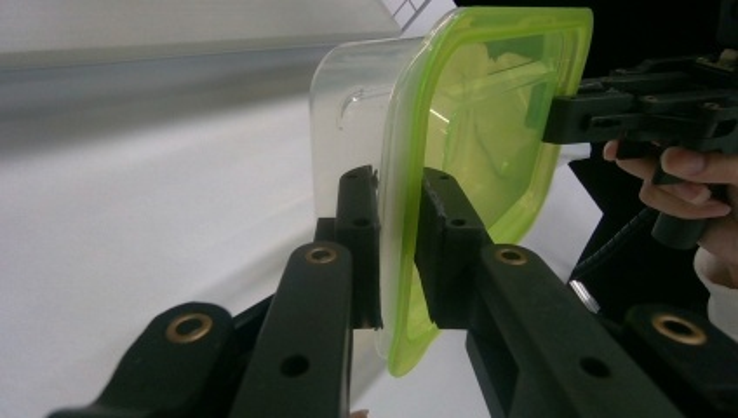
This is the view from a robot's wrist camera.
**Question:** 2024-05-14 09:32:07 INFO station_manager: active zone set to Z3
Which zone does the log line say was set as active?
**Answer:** The active zone was set to Z3.

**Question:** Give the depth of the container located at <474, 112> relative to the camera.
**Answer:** 173 millimeters.

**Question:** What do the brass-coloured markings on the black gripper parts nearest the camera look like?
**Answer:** small round rings

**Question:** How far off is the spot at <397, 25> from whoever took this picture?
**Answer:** 401 millimeters.

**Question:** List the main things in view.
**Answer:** container with lid, black grippers, hand, white surface

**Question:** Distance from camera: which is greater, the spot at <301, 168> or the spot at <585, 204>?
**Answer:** The spot at <585, 204>.

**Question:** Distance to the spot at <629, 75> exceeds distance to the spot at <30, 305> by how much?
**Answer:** 68 millimeters.

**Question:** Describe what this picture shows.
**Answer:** A black gripper holds the edge of a clear plastic container with a green lid, while a hand on the right holds another black gripping device against it.

